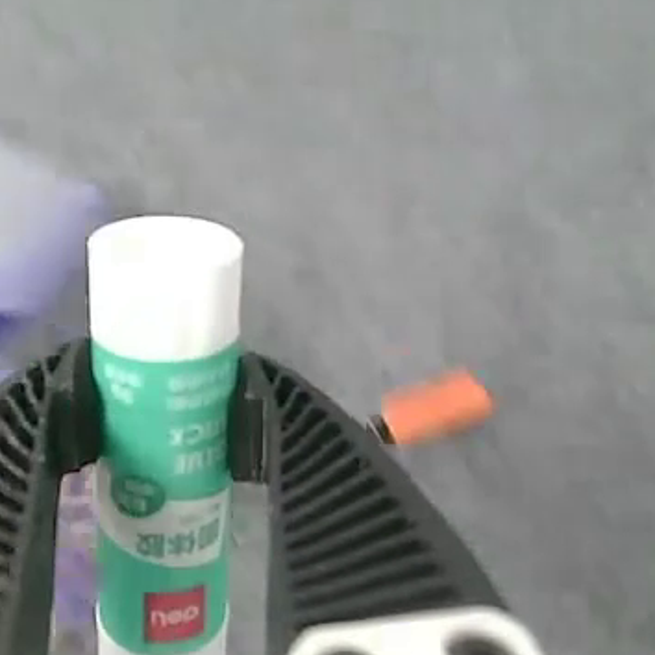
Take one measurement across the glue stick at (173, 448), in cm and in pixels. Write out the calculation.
Physical size ≈ 1.8 cm
Edge pixels: (104, 448), (226, 448)
Size in pixels = 226 - 104 = 122 px
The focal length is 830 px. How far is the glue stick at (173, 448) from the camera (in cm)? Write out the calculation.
Distance from the camera = focal length × physical size / size in pixels = 830 × 1.8 / 122 = 12.2 cm
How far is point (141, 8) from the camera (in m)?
0.432
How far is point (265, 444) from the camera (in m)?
0.116
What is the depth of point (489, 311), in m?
0.346
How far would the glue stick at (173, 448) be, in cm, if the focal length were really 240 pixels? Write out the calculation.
Distance from the camera = focal length × physical size / size in pixels = 240 × 1.8 / 122 = 3.5 cm
